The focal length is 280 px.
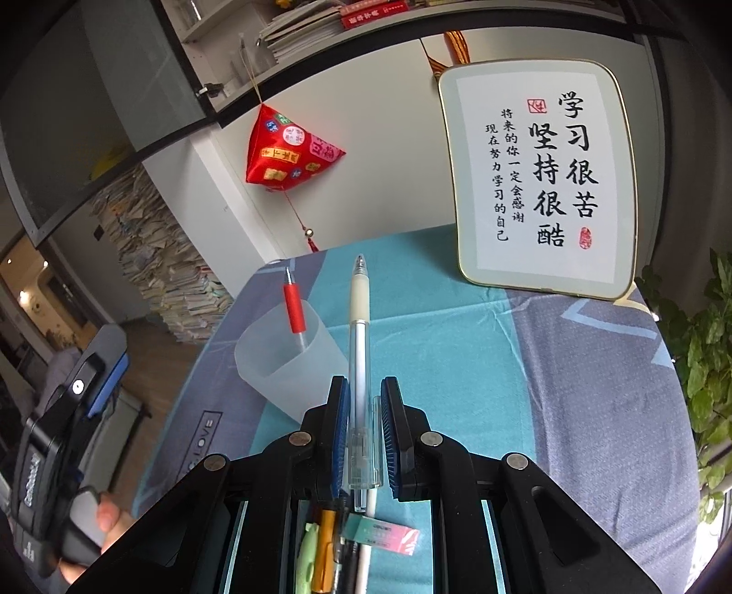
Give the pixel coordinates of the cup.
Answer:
(284, 357)

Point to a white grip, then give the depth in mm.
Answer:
(360,299), 143 mm

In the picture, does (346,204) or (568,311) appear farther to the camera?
(346,204)

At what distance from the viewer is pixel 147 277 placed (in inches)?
44.90

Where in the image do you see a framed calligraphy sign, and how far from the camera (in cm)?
[540, 178], 20.4 cm

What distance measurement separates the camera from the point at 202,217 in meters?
0.66

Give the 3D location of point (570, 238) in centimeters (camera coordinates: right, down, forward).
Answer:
(19.5, -7.0, 20.7)

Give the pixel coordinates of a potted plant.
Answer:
(705, 361)

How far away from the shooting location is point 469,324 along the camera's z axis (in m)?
0.26

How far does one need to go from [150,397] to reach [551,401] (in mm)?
1870

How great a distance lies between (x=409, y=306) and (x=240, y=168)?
58.8 cm

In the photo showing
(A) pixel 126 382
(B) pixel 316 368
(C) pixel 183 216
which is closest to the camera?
(B) pixel 316 368

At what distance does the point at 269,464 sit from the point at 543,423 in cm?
19.0

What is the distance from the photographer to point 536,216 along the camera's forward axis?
221 millimetres

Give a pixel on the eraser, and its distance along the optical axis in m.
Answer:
(384, 533), 0.142 m

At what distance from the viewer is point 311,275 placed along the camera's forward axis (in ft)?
1.42

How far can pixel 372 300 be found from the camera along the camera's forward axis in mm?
332

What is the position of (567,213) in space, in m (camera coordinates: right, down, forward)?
(0.190, -0.092, 0.200)

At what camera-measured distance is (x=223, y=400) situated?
0.993 ft

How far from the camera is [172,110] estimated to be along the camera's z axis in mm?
407

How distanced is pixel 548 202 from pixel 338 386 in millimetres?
246

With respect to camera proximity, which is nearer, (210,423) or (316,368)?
(316,368)
